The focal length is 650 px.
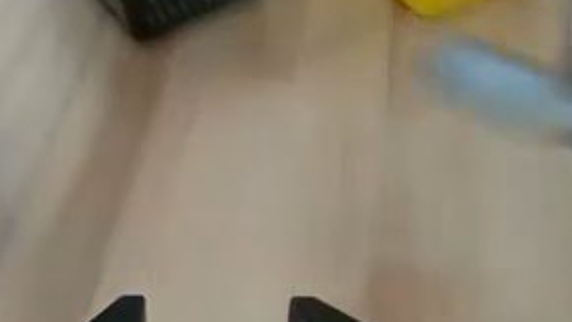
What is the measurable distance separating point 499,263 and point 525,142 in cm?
7.1

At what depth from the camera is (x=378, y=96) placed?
34.2 cm

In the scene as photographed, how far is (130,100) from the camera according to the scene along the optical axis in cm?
33.3

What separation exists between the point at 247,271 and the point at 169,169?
6.7cm

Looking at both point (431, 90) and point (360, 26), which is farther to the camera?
point (360, 26)

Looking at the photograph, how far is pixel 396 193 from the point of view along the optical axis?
0.301 meters

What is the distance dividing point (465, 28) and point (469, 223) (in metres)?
0.130

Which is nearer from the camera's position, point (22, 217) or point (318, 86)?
point (22, 217)

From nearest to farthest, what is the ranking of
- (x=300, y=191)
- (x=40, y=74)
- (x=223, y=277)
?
(x=223, y=277) < (x=300, y=191) < (x=40, y=74)

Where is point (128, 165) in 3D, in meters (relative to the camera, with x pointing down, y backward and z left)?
(0.002, -0.303, 0.076)

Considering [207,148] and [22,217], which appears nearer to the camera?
[22,217]

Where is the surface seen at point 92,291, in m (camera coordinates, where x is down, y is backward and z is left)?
(0.054, -0.258, 0.081)

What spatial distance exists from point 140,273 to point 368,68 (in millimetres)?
166

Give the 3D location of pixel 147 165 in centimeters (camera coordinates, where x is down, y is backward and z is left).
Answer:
(0.2, -30.4, 6.6)

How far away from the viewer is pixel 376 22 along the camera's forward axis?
14.94 inches

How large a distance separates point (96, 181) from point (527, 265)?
189 millimetres

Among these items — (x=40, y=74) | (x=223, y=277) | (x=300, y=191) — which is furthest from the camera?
(x=40, y=74)

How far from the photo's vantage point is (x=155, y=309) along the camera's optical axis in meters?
0.255

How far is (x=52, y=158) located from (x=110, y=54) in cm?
7.9

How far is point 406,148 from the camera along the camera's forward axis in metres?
0.319

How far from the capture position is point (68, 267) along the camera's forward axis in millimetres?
265

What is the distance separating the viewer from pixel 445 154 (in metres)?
0.318

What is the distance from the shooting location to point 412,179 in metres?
0.307
